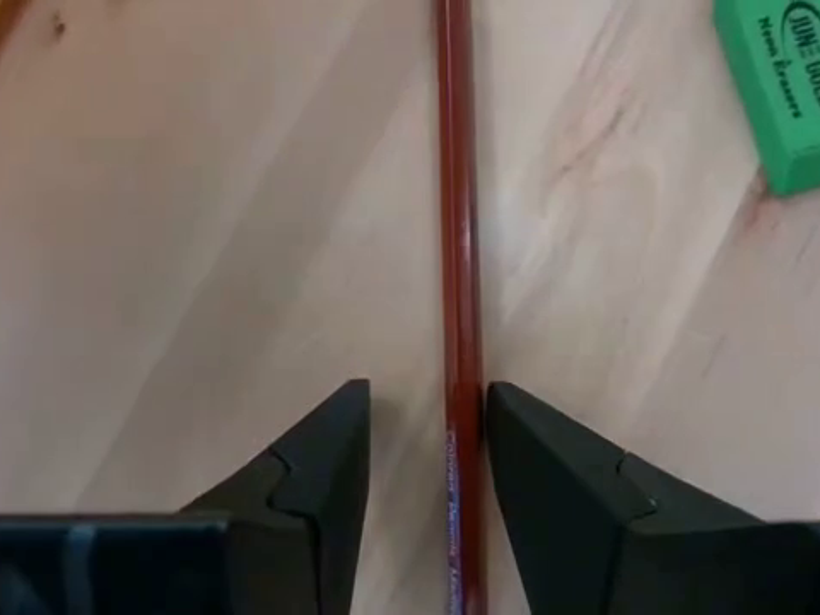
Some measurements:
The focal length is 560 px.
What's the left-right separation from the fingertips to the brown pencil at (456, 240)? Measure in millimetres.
Maybe 3 mm right.
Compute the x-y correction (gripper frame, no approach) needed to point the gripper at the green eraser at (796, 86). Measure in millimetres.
It's 73 mm right and 61 mm up in the gripper's frame.
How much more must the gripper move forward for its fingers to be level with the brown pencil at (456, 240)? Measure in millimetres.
11 mm.
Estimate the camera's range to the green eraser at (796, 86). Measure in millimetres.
Approximately 112 mm.
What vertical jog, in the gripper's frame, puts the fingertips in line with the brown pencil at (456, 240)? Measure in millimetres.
It's 31 mm up in the gripper's frame.
